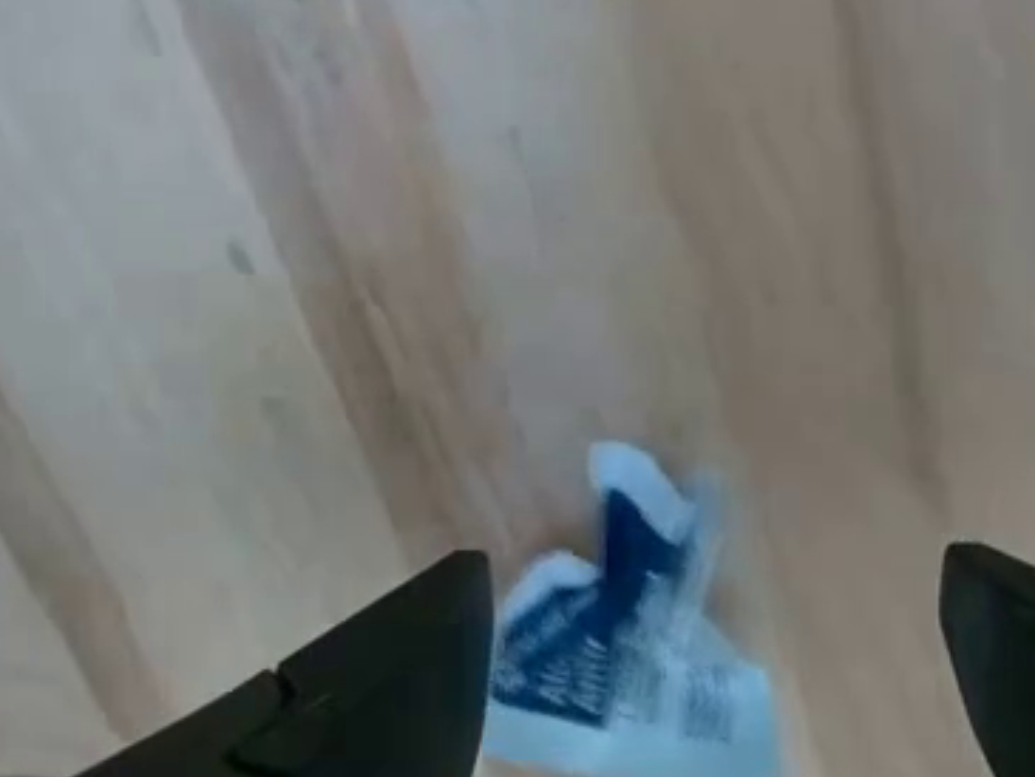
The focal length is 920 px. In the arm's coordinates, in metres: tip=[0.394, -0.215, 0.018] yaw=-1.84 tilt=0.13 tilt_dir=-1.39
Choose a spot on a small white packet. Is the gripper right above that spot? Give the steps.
Small white packet: pixel (633, 704)
Spot straight below the gripper: (691, 534)
Gap right in the picture ~ -0.008 m
Gap up in the picture ~ -0.024 m
Picture right, in the arm's axes = (cos(yaw), sin(yaw)) = (cos(-1.84), sin(-1.84)) = (-0.266, -0.964)
Picture up, in the arm's axes = (-sin(yaw), cos(yaw)) = (0.964, -0.266)
Move = gap right * picture right + gap up * picture up = -0.008 * (-0.266, -0.964) + (-0.024) * (0.964, -0.266) = (-0.021, 0.014) m
Goal = tip + move = (0.394, -0.215) + (-0.021, 0.014) = (0.373, -0.201) m
Distance to move = sqrt((-0.021)**2 + 0.014**2) = 0.025 m
Lined up (within 0.02 m)? 0.025 >= 0.02, so no
